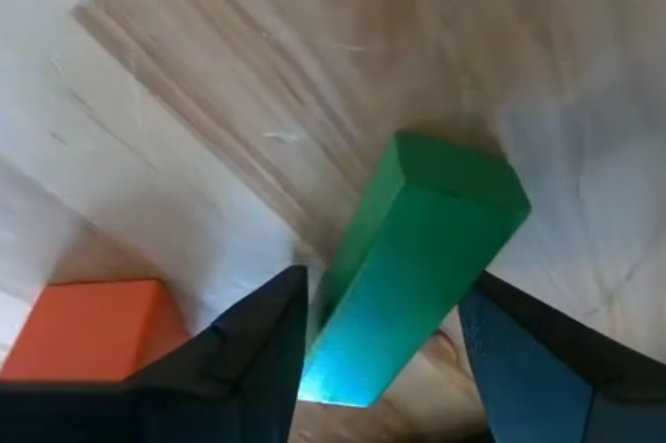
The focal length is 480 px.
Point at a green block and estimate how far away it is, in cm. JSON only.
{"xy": [443, 209], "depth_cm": 8.0}
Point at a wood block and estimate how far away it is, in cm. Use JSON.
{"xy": [101, 327], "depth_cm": 10.1}
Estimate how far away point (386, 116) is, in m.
0.08
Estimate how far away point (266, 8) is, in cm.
7.0
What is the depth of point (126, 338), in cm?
9.9
